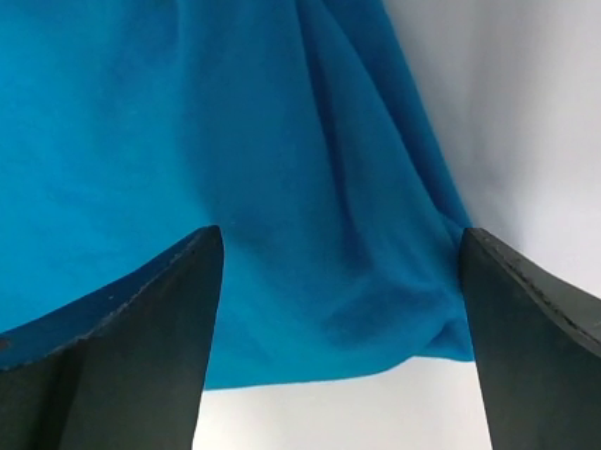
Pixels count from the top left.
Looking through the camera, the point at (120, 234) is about 0.203 meters away.
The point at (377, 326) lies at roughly 0.184 meters from the camera.
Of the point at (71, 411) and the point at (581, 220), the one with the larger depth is the point at (581, 220).
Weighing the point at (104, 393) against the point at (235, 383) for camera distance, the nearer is the point at (104, 393).
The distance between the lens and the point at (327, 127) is 0.162 meters.
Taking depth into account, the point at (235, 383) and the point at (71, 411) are 0.161 meters apart.
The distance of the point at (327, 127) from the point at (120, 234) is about 0.094 meters.
